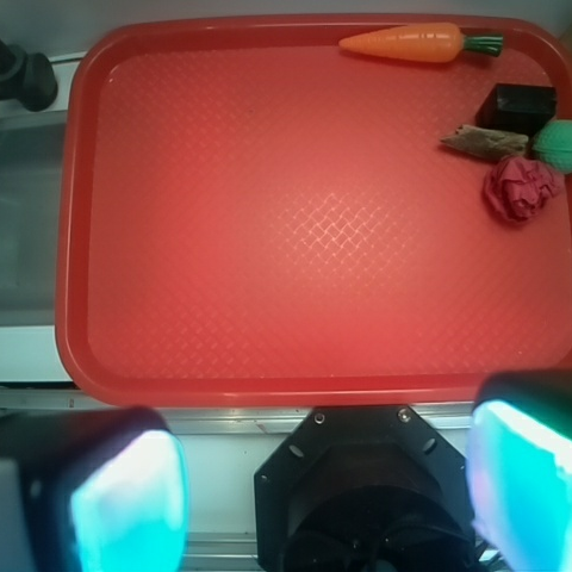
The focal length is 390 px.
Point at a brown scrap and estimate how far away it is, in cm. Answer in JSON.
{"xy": [484, 142], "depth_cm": 29.5}
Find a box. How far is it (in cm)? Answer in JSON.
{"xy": [516, 107], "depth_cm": 27.3}
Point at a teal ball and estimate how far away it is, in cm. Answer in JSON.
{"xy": [561, 144], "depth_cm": 27.6}
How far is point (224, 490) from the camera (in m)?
0.291
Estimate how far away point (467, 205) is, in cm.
30.9
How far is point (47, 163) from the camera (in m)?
0.311
